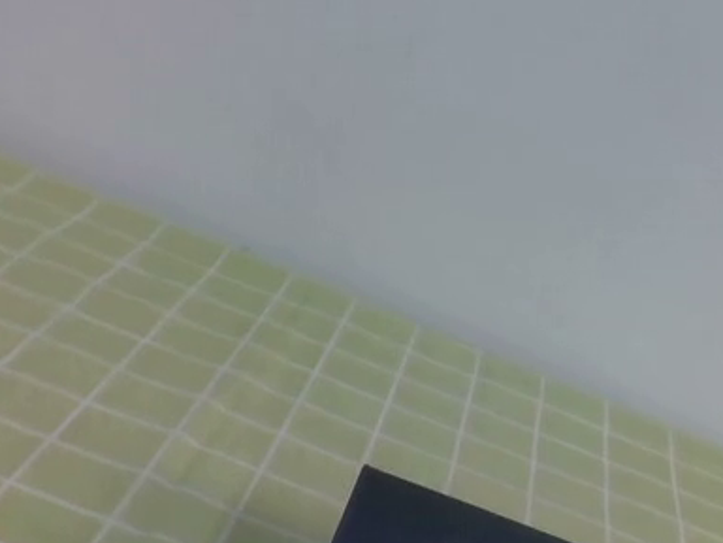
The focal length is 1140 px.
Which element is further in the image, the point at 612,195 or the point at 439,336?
the point at 439,336

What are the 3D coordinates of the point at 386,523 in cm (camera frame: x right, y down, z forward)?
(1.1, 10.6, 48.4)

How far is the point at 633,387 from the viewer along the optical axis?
789 millimetres

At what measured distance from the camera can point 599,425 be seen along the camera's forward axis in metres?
0.764

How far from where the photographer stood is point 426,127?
0.744 metres

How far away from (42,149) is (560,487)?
43.6 cm

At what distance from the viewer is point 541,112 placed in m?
0.718

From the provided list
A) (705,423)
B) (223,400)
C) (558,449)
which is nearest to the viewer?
(223,400)

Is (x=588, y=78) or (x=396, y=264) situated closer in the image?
(x=588, y=78)

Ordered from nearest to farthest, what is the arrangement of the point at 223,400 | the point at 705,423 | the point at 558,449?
the point at 223,400 → the point at 558,449 → the point at 705,423

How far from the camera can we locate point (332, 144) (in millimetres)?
768

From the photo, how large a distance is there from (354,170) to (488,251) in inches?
4.19

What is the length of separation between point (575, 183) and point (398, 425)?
0.197 metres

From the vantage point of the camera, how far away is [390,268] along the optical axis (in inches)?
31.56

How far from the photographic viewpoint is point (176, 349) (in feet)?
2.223

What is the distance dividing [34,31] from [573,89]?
367mm

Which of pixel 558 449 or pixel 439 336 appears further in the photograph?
pixel 439 336

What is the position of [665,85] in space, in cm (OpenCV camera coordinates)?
(18.6, -11.4, 68.8)

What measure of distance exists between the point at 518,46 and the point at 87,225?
31.5 cm

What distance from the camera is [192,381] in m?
0.651

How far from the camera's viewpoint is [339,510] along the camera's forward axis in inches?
22.99

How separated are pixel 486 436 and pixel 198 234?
0.881ft

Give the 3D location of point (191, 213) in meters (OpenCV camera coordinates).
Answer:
(-0.121, -0.041, 0.823)
